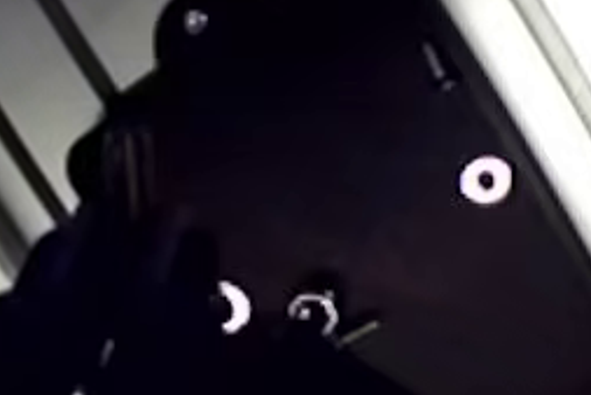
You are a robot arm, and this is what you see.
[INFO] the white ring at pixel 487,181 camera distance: 30.8 cm
